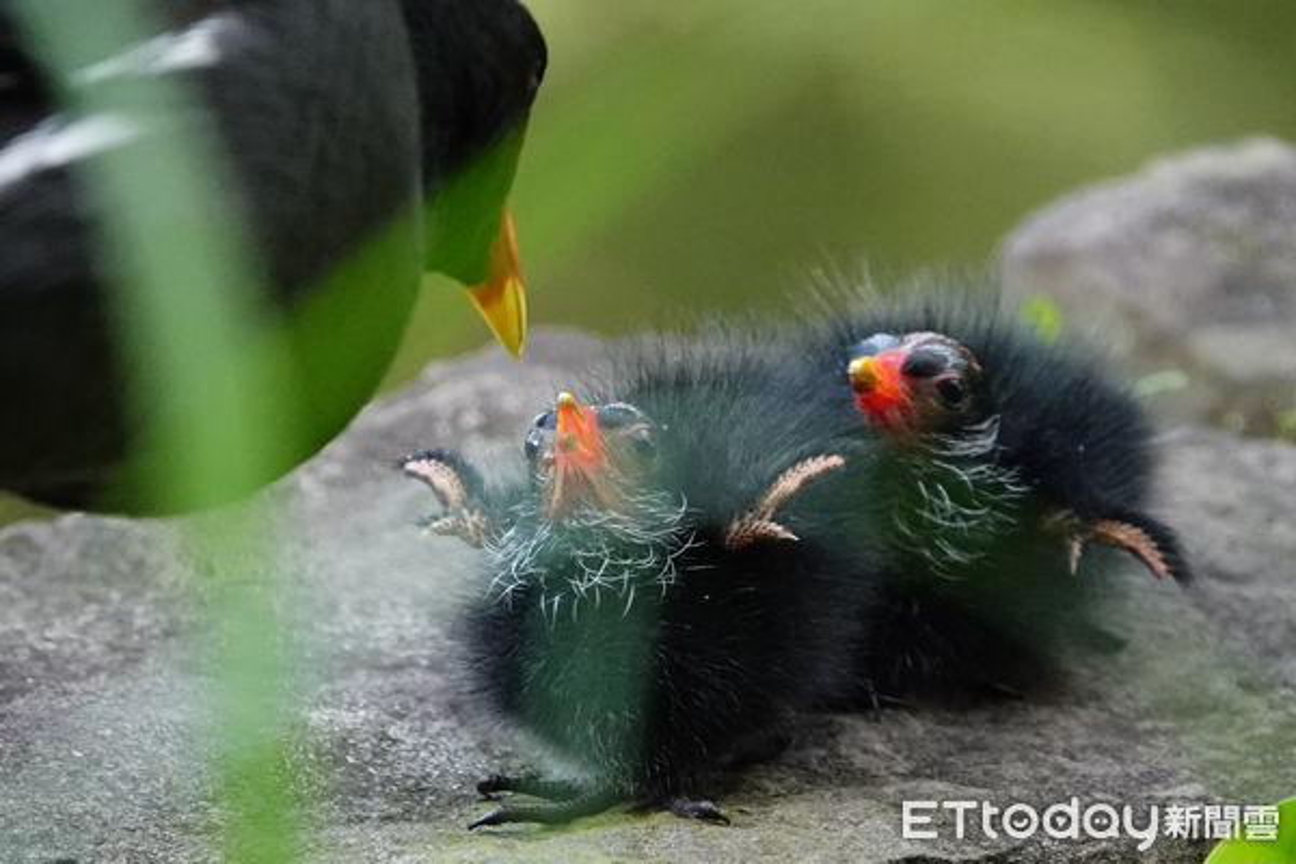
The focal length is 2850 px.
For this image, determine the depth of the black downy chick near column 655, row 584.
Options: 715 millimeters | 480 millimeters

480 millimeters

